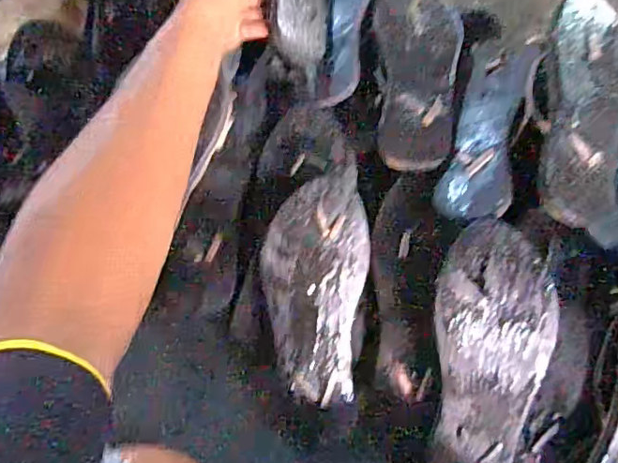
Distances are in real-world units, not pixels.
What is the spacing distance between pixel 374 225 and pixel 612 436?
26.4 cm

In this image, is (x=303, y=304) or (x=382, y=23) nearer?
(x=303, y=304)

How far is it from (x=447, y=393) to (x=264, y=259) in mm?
195

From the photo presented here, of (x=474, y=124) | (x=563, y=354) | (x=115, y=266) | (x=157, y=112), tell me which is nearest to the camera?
(x=115, y=266)

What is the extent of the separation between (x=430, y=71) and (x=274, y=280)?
0.262 meters

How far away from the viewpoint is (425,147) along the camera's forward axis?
503 millimetres

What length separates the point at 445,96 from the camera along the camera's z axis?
506mm

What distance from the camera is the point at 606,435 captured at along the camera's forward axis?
420 mm

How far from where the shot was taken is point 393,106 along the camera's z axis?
0.517 metres

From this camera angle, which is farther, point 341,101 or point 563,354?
point 341,101

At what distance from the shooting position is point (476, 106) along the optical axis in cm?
51.2

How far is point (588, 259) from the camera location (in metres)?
0.439

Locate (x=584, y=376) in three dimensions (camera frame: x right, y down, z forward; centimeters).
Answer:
(23.6, 12.2, 44.0)

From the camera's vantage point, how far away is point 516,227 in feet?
1.405

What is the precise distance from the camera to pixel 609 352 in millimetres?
426

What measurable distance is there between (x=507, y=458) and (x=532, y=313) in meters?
0.127

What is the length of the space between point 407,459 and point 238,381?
165 millimetres

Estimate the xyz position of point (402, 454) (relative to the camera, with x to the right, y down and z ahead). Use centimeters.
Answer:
(8.6, 19.5, 48.3)

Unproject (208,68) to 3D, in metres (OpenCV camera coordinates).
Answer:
(-0.074, -0.125, 0.396)

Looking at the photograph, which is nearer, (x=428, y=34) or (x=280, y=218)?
(x=280, y=218)

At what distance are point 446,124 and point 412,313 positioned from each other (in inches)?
7.33

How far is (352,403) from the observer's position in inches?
19.54

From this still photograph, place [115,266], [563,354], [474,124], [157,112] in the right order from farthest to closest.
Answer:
[474,124] > [563,354] > [157,112] > [115,266]
